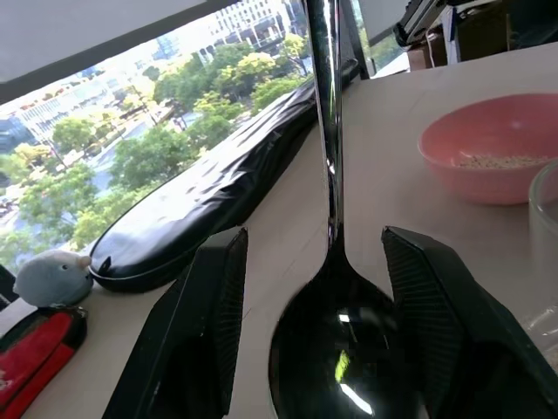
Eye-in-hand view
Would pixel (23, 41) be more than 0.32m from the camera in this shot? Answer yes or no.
Yes.
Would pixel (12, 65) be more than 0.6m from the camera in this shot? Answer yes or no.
No.
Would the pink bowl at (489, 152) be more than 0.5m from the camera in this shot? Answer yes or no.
No.
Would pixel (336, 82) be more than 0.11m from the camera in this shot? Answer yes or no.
No.
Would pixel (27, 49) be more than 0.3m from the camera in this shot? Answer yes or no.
Yes.
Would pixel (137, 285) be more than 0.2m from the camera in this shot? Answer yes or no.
Yes.
